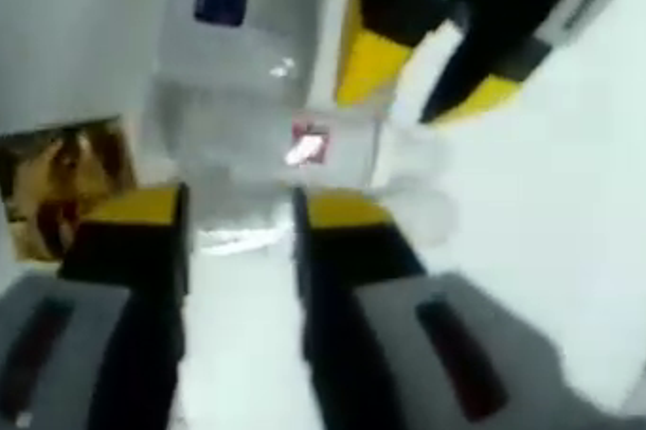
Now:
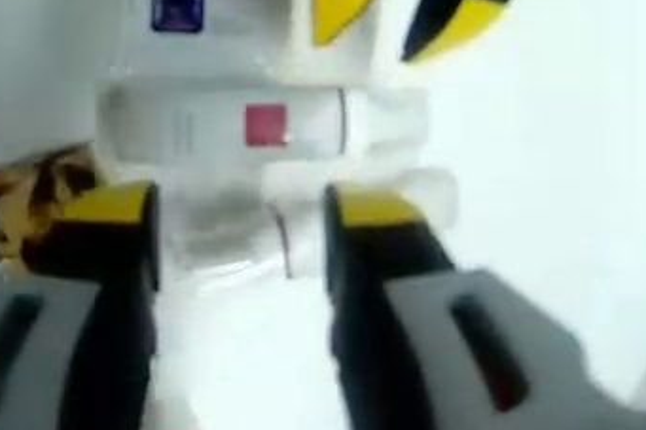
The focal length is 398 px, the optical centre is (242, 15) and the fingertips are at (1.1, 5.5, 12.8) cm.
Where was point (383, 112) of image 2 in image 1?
[408, 145]
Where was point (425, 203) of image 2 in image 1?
[405, 213]
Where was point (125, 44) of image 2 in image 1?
[173, 28]
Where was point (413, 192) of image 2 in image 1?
[398, 204]
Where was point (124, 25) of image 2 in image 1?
[171, 10]
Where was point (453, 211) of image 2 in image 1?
[448, 230]
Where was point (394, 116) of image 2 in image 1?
[418, 150]
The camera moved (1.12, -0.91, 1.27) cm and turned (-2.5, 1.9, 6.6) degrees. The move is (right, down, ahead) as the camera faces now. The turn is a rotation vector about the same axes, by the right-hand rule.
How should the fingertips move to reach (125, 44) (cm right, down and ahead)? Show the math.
Match in image 1: (173, 28)
Lens distortion: small
Corrected for the turn = (173, 28) rotated by (2.5, -1.9, -6.6) degrees = (160, 19)
Disparity in x = 160 − 125 = 35 px
Pixels from centre = 160 − 242 = -82 px
Depth = (focal length × move right − pixels from centre × move ahead) / disparity = (398 × 1.12 − (-82) × 1.27) / 35 = (445.76 − (-104.14)) / 35 = 549.9 / 35 = 15.7 cm
Right of the camera ≈ -4.8 cm
Down from the camera ≈ 1.2 cm
From the fingertips = (right, down, depth) − fingertips = (-4.8, 1.2, 15.7) − (1.1, 5.5, 12.8) = (-5.9, -4.3, 2.9) cm
Between the fingers? no
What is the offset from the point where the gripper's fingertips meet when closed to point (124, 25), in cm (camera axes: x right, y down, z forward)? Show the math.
Match in image 1: (171, 10)
Lens distortion: too large to triangulate
Depth ≈ 15.8 cm
Right of the camera ≈ -4.9 cm
Down from the camera ≈ 0.4 cm
From the fingertips = (right, down, depth) − fingertips = (-4.9, 0.4, 15.8) − (1.1, 5.5, 12.8) = (-6.0, -5.1, 3.0) cm
Between the fingers? no
